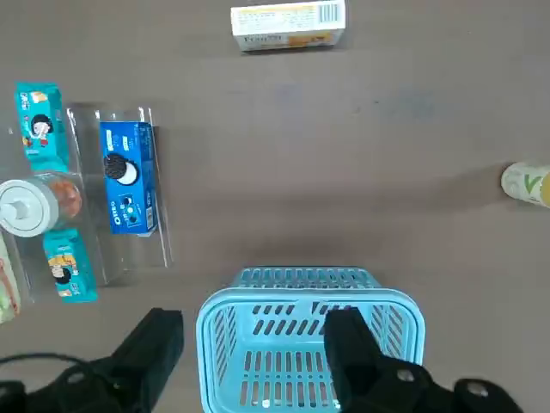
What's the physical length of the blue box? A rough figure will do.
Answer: 17 centimetres
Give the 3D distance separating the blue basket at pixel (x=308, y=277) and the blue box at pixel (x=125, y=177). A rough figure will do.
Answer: 34 centimetres
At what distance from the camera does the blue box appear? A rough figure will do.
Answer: 52 centimetres
